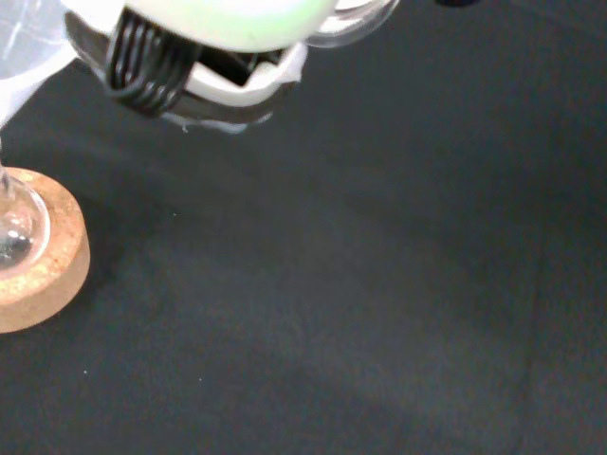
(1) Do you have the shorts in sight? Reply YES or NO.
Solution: NO
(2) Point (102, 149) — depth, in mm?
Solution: 343 mm, roughly.
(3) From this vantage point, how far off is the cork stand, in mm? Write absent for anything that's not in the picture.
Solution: Close to 265 mm.
